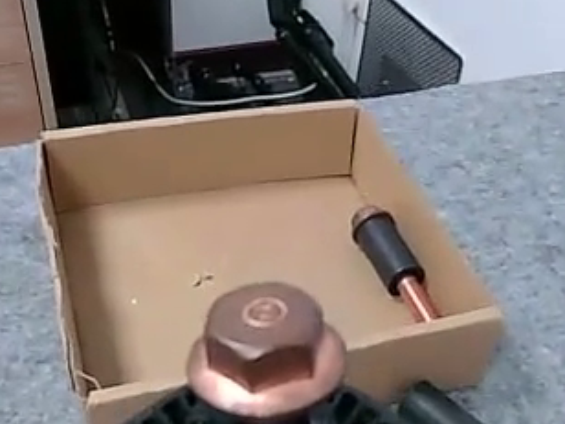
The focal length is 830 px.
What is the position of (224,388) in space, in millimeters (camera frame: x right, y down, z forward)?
(-8, 25, 115)

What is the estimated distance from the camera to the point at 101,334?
353 millimetres

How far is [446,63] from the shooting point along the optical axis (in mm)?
1238

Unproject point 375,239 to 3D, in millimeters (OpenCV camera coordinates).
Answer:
(40, 12, 361)

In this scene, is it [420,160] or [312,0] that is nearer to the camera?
[420,160]

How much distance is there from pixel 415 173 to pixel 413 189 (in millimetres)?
91

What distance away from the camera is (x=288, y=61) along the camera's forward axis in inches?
67.90

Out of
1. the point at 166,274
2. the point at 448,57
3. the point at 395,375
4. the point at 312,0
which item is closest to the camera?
the point at 395,375

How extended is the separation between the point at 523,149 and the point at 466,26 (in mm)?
769

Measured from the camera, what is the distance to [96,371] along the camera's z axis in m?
0.34

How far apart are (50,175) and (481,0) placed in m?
0.88

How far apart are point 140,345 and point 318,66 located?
1.31 metres

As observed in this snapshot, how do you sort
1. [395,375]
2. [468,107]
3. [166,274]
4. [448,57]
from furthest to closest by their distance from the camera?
[448,57] → [468,107] → [166,274] → [395,375]

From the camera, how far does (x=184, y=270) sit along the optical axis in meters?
0.39

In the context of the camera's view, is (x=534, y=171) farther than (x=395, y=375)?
Yes

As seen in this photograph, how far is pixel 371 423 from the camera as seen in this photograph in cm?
11.2

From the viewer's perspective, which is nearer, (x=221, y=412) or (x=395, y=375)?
(x=221, y=412)

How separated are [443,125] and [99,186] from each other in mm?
203

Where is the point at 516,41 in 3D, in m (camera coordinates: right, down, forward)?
(0.301, -0.219, 1.081)

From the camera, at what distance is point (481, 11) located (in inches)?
45.09

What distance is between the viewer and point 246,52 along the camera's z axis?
1.74m

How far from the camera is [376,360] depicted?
295 millimetres

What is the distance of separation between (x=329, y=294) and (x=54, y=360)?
123 millimetres
